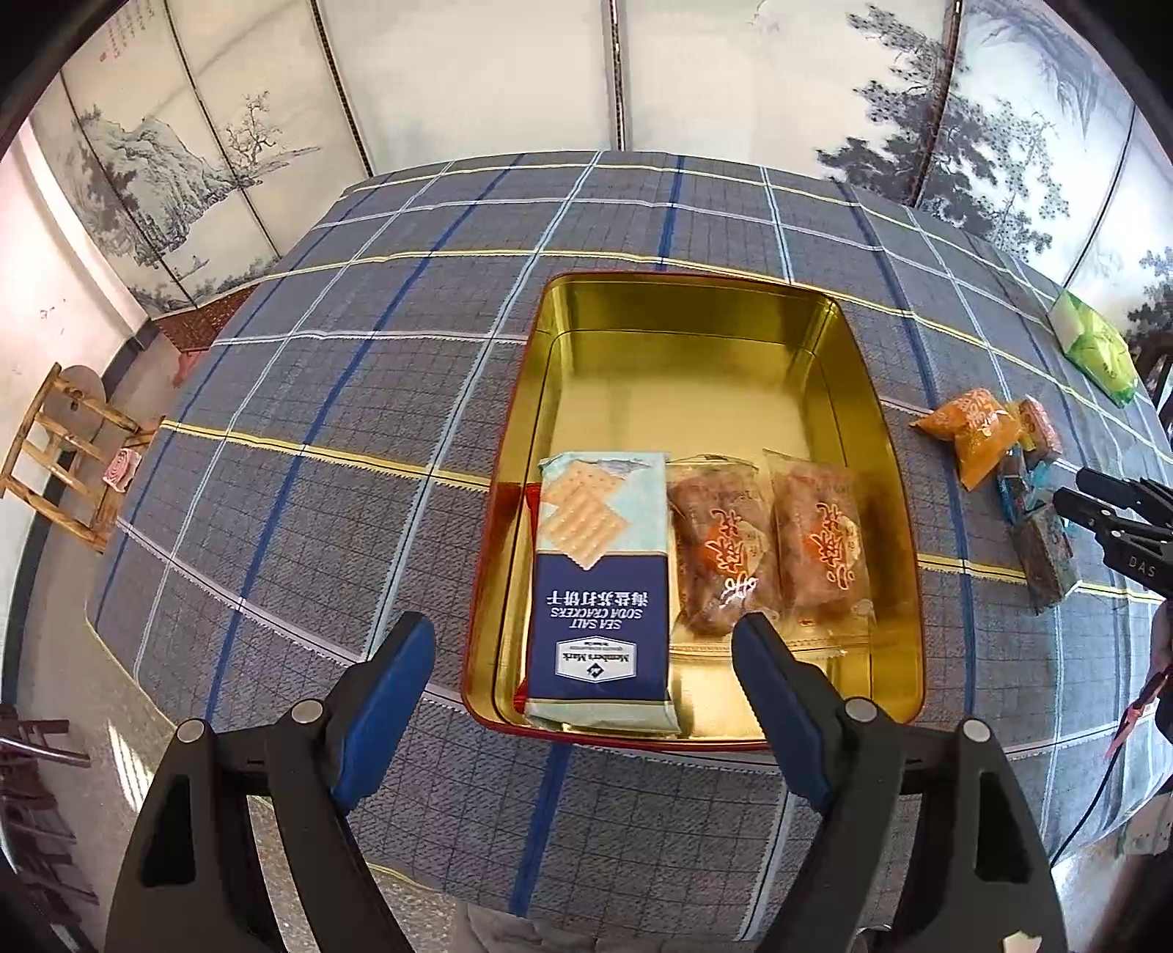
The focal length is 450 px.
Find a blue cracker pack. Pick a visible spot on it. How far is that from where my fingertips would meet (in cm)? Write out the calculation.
Where the fingertips would meet: pixel (582, 615), depth ≈ 13.1 cm
Blue cracker pack: pixel (600, 554), depth ≈ 18.1 cm
Ahead = object depth - fingertip depth = 18.1 - 13.1 = 5.0 cm
Right of the fingertips ≈ 0.7 cm
Down from the fingertips ≈ -1.2 cm
Total distance = √(ahead² + right² + down²) = √(5.0² + 0.7² + (-1.2)²) = 5.2 cm
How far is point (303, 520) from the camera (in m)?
0.24
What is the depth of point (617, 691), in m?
0.16
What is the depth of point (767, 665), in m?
0.09
